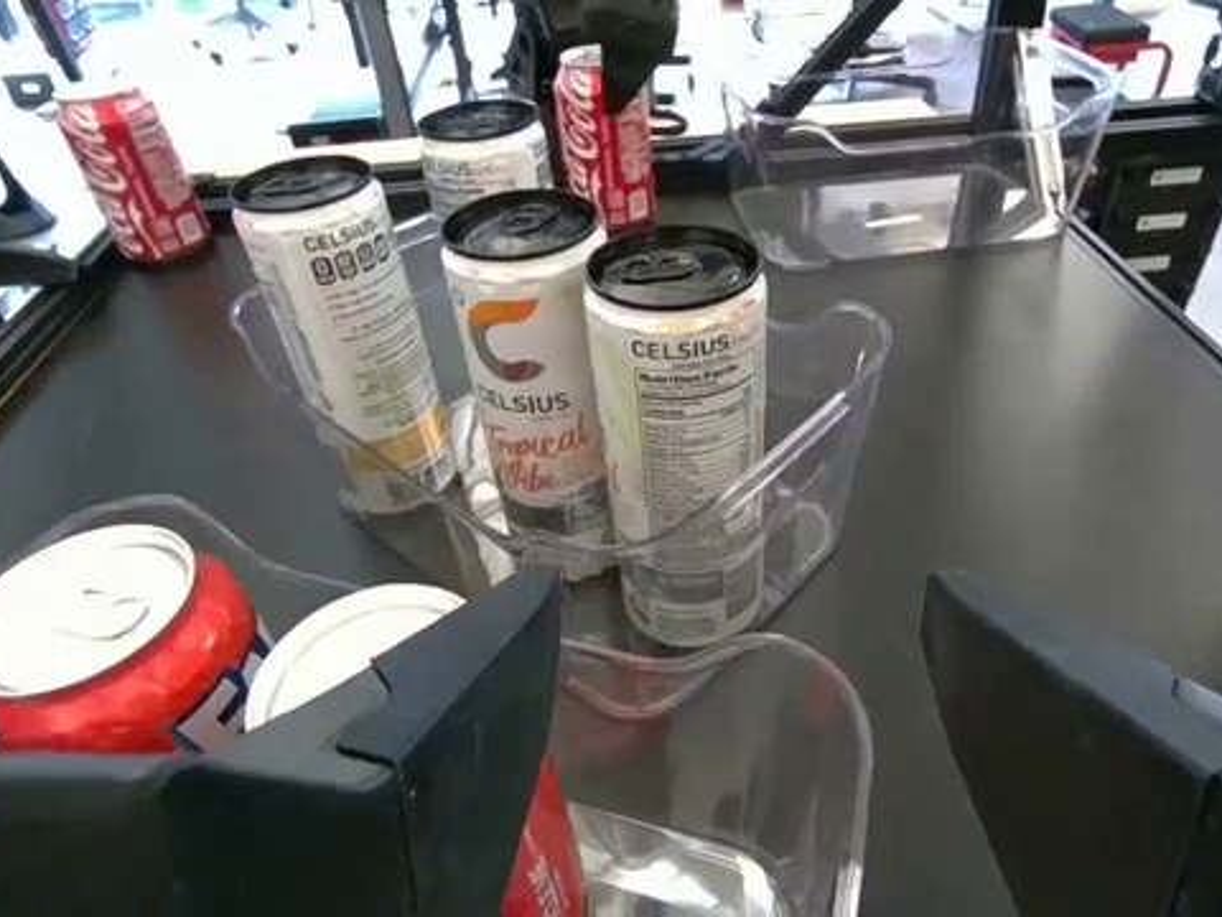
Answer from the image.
Counting the red Coca-Cola can seen at (110,123) and the silver can seen at (314,225), how many lie further left in the image than the silver can seen at (314,225): none or one?
(1) none
(2) one
-> 2
A robot reported the silver can seen at (314,225) as the more distant object compared with the red Coca-Cola can seen at (110,123). Was that report accurate?
(1) yes
(2) no
-> 2
Would a line sliding down from the top of the photo reach the red cola can seen at (110,640) before the silver can seen at (314,225)?
(1) no
(2) yes
-> 1
If this photo were mirrored by mistake, on which side of the red Coca-Cola can seen at (110,123) would the silver can seen at (314,225) appear, left or right?
(1) left
(2) right
-> 1
